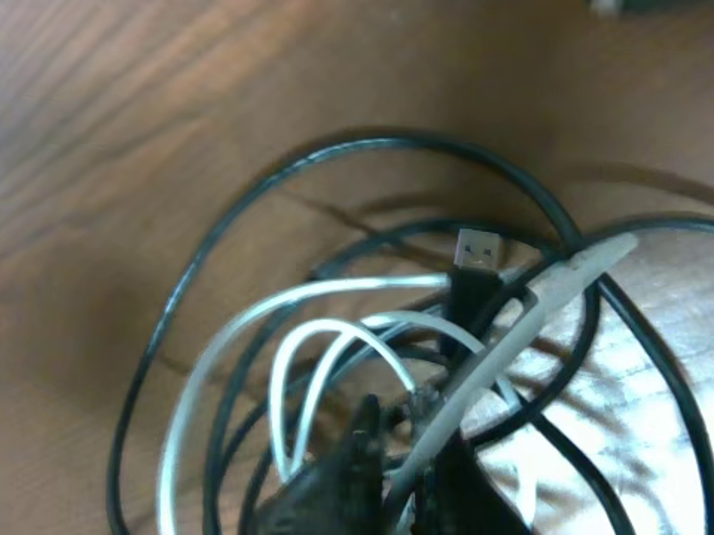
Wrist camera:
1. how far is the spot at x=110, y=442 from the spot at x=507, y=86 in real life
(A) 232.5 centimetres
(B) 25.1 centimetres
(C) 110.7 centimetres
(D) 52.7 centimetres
B
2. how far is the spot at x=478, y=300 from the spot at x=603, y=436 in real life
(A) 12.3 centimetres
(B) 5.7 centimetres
B
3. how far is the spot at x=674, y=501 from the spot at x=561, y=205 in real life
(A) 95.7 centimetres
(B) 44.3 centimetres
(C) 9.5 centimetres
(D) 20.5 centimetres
C
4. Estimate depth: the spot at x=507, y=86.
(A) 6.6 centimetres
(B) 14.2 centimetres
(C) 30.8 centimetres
B
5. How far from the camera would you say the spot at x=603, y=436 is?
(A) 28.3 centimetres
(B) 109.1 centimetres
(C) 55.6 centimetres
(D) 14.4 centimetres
D
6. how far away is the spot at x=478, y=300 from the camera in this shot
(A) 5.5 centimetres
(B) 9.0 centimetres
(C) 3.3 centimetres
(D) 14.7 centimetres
D
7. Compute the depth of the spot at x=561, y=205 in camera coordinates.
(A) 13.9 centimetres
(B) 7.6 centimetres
A
